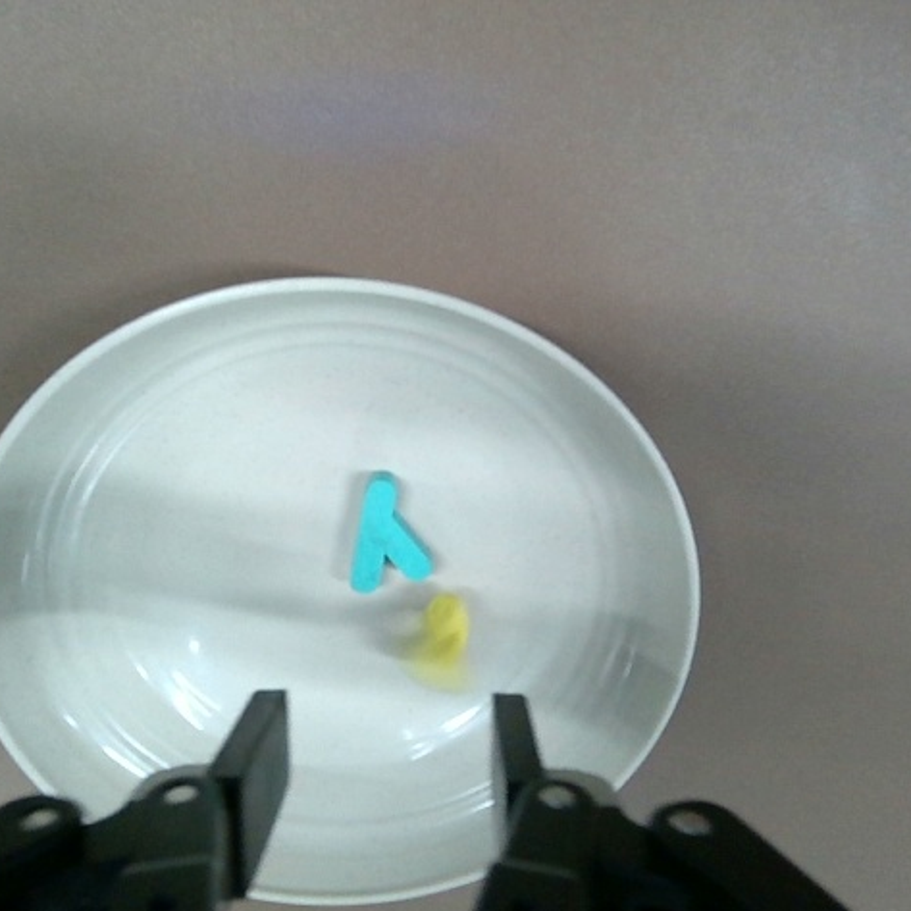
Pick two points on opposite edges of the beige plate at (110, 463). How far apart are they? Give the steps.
Actual size ~ 19.4 cm
Edges: (11, 422), (652, 746)
Size in pixels = sqrt((652 - 11)**2 + (746 - 422)**2) = 718 px
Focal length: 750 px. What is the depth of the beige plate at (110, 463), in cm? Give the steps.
Depth = focal length * actual size / size in pixels = 750 * 19.4 / 718 = 20.3 cm
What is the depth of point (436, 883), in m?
0.239
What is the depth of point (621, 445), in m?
0.192
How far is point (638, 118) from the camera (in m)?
0.181
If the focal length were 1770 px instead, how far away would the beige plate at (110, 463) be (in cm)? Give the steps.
Depth = focal length * actual size / size in pixels = 1770 * 19.4 / 718 = 47.8 cm
